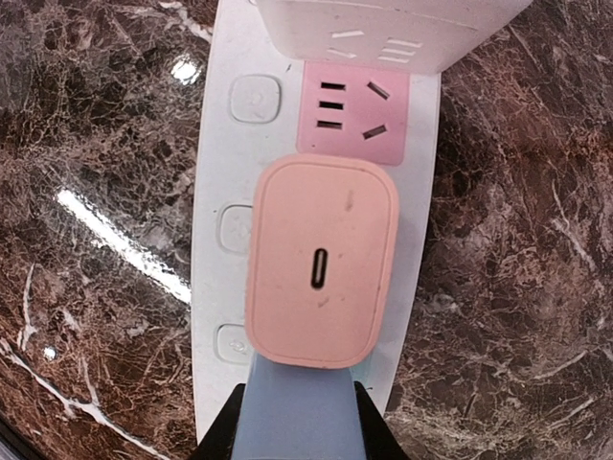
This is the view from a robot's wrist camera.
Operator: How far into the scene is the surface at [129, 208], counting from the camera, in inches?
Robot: The estimated depth of the surface at [129, 208] from the camera is 5.4 inches.
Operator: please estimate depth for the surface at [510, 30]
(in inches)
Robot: From the lens, the surface at [510, 30] is about 4.4 inches away.
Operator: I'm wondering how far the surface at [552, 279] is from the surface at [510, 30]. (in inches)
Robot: Going straight from the surface at [510, 30] to the surface at [552, 279] covers 4.9 inches.
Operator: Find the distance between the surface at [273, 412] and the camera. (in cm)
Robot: In this image, the depth of the surface at [273, 412] is roughly 6.0 centimeters.
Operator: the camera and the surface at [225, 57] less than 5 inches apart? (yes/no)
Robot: yes
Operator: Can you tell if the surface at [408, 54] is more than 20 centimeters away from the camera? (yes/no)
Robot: no
